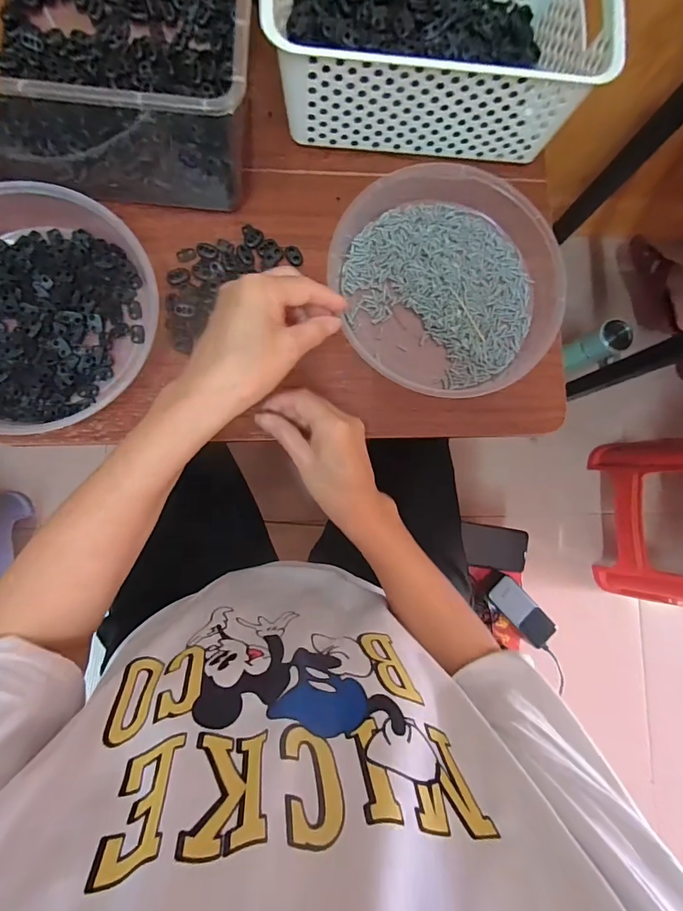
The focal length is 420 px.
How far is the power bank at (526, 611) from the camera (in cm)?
71.4
